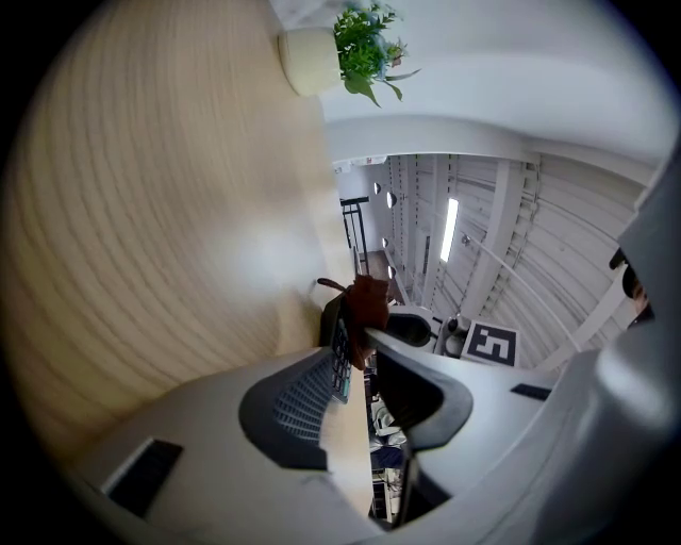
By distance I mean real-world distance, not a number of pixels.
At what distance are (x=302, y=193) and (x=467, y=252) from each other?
333.7 cm

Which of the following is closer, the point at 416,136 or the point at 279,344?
the point at 279,344

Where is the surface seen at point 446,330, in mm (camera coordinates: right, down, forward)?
(117, 81, 176)

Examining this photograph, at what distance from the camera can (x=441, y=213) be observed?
3.29m

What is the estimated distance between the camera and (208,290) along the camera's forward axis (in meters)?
0.05

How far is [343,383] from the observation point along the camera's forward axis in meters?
0.17

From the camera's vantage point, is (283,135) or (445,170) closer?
(283,135)

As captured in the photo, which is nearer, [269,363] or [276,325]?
[269,363]

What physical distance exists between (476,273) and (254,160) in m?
3.02

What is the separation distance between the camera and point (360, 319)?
20.1 cm

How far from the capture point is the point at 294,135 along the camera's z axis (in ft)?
0.57

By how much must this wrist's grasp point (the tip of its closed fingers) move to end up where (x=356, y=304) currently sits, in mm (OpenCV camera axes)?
(-3, -4, 91)

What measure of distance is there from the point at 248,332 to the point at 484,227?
3.19 metres

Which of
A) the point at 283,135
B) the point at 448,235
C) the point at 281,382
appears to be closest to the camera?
the point at 281,382

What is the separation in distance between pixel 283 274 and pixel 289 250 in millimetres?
28

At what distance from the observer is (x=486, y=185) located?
194.8 centimetres

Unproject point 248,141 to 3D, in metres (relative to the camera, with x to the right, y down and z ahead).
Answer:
(-0.072, -0.087, 0.082)

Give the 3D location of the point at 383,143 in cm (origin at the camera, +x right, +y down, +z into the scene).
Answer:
(22.3, -90.3, 99.5)

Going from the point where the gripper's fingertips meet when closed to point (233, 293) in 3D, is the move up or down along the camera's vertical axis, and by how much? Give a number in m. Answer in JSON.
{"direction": "up", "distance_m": 0.040}

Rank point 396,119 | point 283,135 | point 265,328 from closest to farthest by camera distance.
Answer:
point 265,328 → point 283,135 → point 396,119

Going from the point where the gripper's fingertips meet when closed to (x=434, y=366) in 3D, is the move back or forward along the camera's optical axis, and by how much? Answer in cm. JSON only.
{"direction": "back", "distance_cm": 4.6}

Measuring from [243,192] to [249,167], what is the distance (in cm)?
2.2

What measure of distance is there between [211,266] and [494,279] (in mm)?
3109

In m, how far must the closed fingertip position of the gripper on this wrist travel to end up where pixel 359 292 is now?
0.10

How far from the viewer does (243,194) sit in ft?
0.27

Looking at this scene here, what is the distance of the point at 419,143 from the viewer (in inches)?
39.10

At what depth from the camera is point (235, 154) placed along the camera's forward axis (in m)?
0.07
